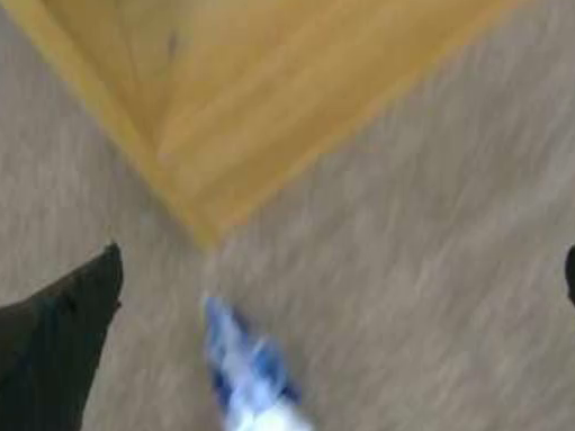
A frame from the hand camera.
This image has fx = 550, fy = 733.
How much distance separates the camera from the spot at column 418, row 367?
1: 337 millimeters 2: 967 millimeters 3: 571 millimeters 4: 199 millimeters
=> 1
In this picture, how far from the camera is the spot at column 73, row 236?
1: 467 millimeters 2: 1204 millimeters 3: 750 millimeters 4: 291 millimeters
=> 1
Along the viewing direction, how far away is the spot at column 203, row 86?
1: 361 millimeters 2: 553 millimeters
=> 1
